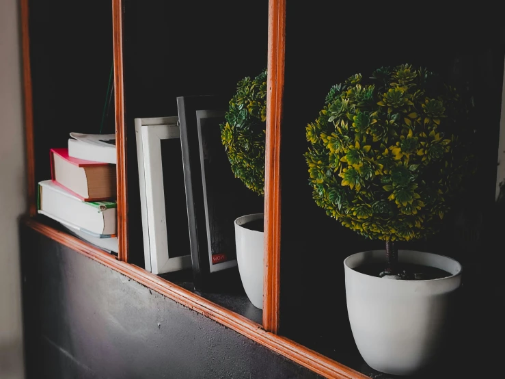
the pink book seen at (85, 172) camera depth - 1.154 m
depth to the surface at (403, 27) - 0.911 m
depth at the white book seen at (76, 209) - 1.202 m
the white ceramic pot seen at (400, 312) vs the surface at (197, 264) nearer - The white ceramic pot seen at (400, 312)
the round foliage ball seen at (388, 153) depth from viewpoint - 0.781 m
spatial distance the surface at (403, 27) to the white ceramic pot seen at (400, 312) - 0.324 m
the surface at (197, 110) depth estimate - 1.008 m
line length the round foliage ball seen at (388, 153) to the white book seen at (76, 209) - 0.579 m
